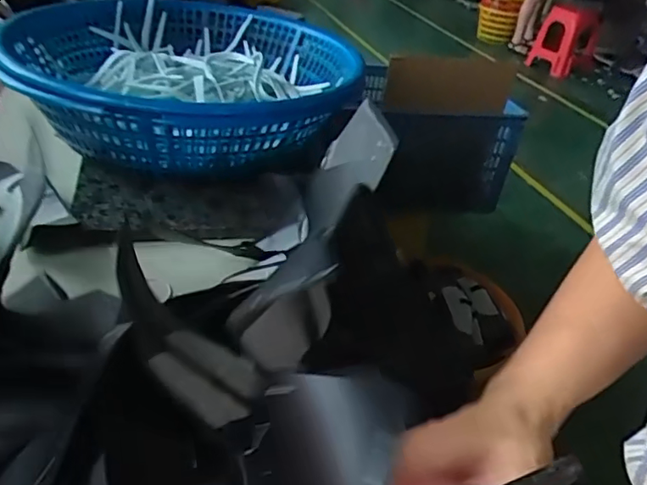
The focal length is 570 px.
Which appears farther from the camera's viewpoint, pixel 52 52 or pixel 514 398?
pixel 52 52

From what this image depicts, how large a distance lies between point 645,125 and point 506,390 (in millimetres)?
148

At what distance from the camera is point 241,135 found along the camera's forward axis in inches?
28.78

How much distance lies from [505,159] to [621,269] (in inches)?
52.48

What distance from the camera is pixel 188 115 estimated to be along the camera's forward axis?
0.67 m

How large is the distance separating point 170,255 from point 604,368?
488mm

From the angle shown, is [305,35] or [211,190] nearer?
[211,190]

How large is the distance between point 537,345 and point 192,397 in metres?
0.19

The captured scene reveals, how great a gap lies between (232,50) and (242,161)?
326mm

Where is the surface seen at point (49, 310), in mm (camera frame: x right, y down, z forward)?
(-254, 63, 524)

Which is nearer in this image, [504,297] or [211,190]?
[211,190]

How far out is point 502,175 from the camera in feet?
5.29

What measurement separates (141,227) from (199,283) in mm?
108

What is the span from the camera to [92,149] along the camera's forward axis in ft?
2.57

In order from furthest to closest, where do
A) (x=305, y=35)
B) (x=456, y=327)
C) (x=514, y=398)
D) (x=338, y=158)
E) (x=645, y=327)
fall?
(x=456, y=327) → (x=305, y=35) → (x=338, y=158) → (x=645, y=327) → (x=514, y=398)

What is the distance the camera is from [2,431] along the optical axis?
1.132 ft

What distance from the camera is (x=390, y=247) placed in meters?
1.55

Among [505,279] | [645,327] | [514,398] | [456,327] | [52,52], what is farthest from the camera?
[505,279]

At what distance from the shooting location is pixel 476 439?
262 mm

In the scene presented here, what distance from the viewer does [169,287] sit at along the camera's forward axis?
642 mm

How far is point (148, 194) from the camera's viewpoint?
0.77 m

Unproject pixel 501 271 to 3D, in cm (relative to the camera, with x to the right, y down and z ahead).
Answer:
(72.4, 11.9, 233.7)

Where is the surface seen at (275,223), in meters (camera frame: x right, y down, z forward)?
(-0.064, -0.025, 0.751)
